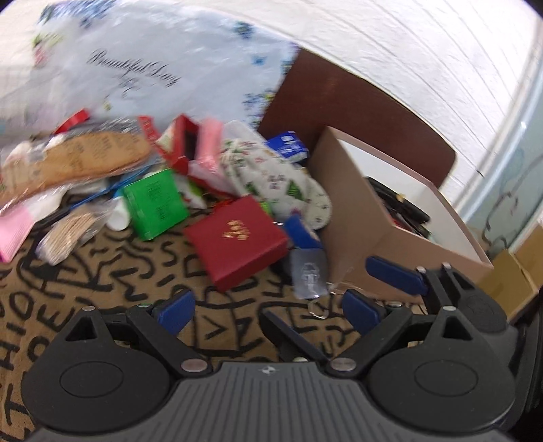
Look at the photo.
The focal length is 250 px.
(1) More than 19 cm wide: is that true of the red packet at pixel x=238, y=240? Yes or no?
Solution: No
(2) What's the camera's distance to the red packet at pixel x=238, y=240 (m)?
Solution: 0.237 m
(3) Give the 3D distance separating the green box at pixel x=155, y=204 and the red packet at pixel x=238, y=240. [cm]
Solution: 9.6 cm
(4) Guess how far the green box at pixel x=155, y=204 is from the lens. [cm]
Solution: 24.4 cm
